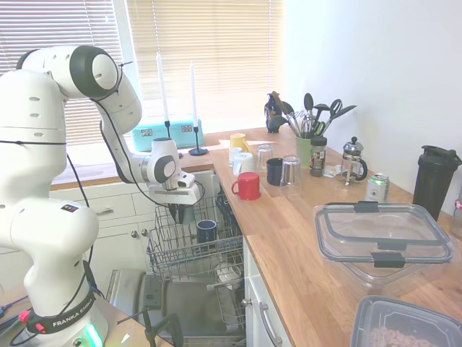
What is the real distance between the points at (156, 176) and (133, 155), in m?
0.12
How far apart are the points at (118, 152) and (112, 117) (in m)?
0.17
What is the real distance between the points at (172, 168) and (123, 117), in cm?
25.9
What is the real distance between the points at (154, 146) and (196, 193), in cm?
23.0
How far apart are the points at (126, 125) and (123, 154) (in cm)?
16.9
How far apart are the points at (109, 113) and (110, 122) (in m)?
0.03
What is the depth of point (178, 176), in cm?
101.9
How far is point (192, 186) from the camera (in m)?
1.03
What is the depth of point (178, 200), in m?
1.06
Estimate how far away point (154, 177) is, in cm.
89.8
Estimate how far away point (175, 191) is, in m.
1.05
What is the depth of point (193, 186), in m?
1.03
